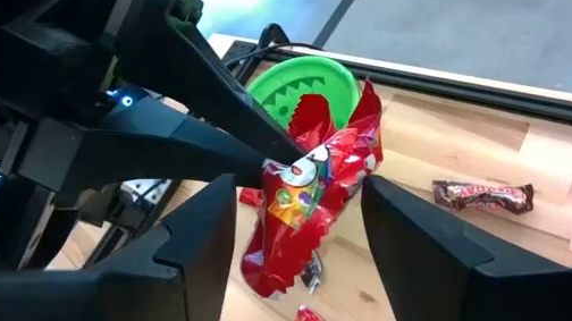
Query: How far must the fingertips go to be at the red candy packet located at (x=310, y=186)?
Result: About 7 millimetres.
